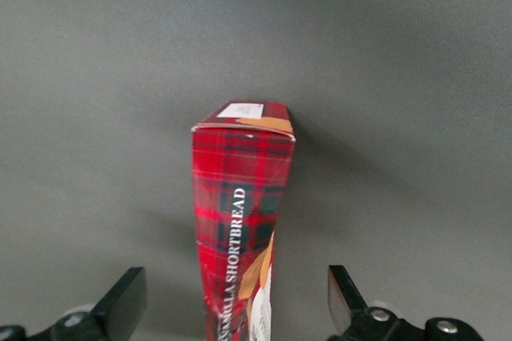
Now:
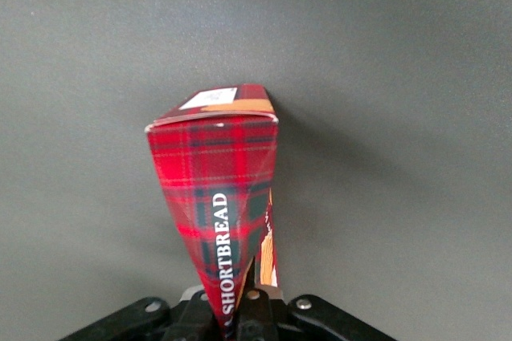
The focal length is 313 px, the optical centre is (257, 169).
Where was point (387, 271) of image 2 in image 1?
[377, 269]
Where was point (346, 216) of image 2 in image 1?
[341, 217]
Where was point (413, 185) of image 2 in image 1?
[404, 190]
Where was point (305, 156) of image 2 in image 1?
[305, 160]
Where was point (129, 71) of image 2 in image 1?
[143, 77]
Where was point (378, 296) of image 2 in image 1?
[369, 293]
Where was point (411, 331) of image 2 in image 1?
hidden
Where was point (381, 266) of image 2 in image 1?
[372, 265]
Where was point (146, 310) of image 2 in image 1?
on the gripper
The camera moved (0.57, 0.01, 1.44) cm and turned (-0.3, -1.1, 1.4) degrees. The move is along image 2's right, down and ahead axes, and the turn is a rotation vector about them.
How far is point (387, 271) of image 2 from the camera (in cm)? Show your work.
Same point in image 1: (377, 269)
Lens distortion: small
Corrected for the turn = (377, 269) rotated by (0.3, 1.1, -1.4) degrees = (386, 265)
Shift in y = 265 − 271 = -6 px, too small to triangulate
Depth by eye ≈ 22.8 cm
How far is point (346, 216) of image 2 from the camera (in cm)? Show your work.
Same point in image 1: (341, 217)
Lens distortion: small
Corrected for the turn = (341, 217) rotated by (0.3, 1.1, -1.4) degrees = (349, 213)
Shift in x = 349 − 346 = 3 px, too small to triangulate
Depth by eye ≈ 21.4 cm
